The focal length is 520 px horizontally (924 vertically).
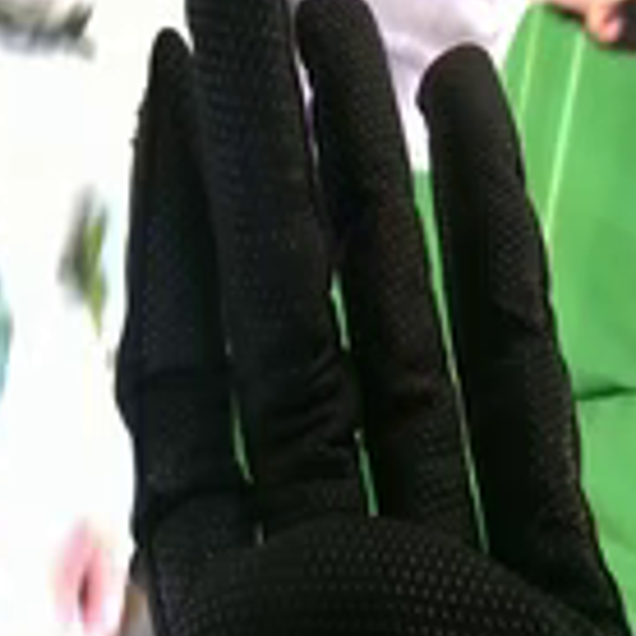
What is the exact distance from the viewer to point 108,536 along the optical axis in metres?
0.352

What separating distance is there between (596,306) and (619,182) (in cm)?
21.0

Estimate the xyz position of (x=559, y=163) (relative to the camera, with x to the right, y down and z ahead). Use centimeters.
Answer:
(61.8, -22.1, 125.7)

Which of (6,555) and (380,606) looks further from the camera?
(6,555)

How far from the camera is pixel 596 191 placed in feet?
4.134

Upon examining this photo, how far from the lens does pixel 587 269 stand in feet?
4.343

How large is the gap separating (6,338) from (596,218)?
1.366 meters

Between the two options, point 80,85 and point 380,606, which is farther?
point 80,85

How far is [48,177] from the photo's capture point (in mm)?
274

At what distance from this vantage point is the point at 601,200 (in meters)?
1.262

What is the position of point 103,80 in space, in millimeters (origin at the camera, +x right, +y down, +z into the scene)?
(-118, -75, 305)

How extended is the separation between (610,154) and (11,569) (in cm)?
133.0

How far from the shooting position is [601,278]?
52.10 inches

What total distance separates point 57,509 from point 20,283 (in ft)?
0.274

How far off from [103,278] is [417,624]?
268 millimetres

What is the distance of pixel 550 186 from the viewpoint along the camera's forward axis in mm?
1274

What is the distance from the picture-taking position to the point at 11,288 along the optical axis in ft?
0.859

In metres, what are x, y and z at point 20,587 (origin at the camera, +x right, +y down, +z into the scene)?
(-0.153, 0.078, 0.292)

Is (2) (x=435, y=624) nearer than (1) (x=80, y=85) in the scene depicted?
Yes

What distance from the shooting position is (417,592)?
0.231ft

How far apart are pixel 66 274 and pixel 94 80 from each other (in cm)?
6.1
